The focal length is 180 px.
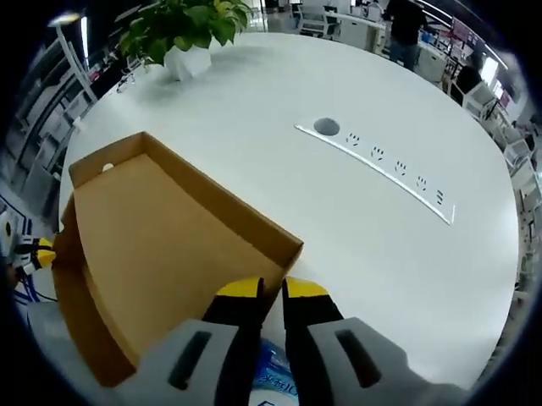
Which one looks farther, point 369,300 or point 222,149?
point 222,149

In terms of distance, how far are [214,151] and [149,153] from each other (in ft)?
0.375

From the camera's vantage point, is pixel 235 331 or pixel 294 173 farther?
pixel 294 173

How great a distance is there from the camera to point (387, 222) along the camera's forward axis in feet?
0.587

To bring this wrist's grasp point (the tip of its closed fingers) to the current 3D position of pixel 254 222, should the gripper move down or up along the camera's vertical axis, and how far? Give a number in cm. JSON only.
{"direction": "up", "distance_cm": 3.6}

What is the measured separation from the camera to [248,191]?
0.213 m

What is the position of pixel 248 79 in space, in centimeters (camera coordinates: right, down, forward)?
(-5.3, -27.5, 33.9)

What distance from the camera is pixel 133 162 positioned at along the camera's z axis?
0.732ft

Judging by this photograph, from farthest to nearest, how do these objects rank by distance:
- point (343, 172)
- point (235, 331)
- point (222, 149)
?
point (222, 149) > point (343, 172) > point (235, 331)

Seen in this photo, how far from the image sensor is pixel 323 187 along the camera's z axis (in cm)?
20.6

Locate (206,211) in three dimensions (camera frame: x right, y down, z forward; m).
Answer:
(-0.072, 0.013, 0.185)

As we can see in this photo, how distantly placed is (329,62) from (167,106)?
446 millimetres

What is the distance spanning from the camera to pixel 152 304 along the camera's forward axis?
115 mm

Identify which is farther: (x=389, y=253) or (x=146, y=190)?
(x=146, y=190)

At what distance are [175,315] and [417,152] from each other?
387 millimetres

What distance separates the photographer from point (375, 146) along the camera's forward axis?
0.227m

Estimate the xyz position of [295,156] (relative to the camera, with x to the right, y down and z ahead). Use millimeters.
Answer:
(32, -58, 229)

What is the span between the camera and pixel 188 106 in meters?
0.318

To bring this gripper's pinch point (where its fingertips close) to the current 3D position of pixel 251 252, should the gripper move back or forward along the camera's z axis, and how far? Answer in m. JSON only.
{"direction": "forward", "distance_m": 0.034}

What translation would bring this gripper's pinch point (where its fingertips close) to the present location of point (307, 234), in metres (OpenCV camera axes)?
(0.027, -0.019, 0.056)

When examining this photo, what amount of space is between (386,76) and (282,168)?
461 millimetres

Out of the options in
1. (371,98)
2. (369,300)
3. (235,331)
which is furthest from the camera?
(371,98)

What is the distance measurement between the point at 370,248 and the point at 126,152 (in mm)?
377

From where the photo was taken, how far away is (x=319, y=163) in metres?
0.221

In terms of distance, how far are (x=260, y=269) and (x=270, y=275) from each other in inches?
0.42

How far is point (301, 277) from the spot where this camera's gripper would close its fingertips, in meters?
0.048

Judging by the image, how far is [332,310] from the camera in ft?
0.227
